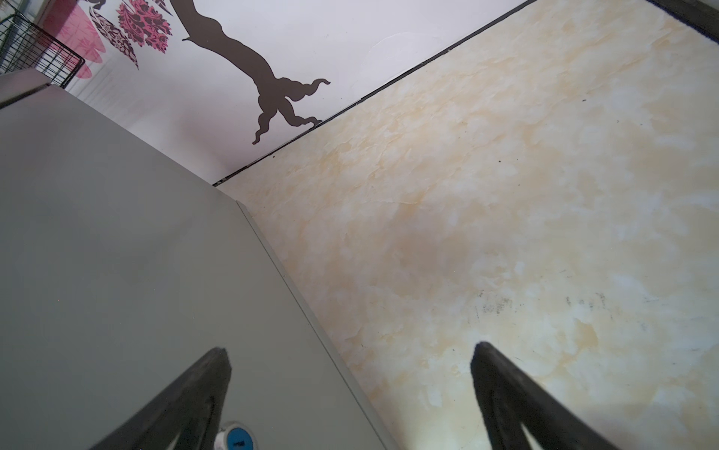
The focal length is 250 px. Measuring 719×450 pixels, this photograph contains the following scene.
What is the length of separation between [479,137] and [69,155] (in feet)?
1.50

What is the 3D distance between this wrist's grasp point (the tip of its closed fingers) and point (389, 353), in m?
0.21

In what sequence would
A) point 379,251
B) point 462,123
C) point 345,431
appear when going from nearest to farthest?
point 345,431 < point 379,251 < point 462,123

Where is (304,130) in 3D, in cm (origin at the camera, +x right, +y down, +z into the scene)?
(-11.2, -19.4, 62.9)

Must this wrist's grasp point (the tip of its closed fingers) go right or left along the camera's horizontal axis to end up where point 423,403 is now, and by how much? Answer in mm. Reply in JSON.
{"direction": "right", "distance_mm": 72}

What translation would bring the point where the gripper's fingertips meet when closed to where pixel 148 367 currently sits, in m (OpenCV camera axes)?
(-0.107, 0.028, 0.042)

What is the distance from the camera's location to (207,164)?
0.71m

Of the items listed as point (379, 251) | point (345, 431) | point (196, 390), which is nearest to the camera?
point (196, 390)

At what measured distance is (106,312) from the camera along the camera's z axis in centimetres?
14.3

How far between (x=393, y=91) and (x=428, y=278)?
1.149 ft

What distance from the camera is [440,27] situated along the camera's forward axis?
46.8cm

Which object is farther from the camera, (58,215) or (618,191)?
(618,191)

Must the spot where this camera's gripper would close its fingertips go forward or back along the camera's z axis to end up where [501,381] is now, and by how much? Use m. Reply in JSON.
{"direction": "back", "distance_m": 0.017}

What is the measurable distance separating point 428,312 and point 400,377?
69mm

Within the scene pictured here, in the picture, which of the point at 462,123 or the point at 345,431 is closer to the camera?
the point at 345,431

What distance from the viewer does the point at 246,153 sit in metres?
0.69

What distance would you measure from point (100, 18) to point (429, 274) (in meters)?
0.68

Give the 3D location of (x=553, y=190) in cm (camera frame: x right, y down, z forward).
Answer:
(21.4, -2.3, 26.4)

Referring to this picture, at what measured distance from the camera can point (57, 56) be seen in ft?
1.58

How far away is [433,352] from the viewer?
0.26 meters

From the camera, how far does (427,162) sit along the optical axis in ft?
1.21

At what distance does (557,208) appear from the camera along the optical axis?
0.835 ft

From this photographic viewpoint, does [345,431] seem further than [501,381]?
Yes

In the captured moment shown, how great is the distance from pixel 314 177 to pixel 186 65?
1.130 ft

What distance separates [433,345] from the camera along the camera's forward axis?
0.26 meters

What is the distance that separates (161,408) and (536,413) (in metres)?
0.10

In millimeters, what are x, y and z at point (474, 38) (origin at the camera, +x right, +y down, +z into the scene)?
(216, -282, 434)
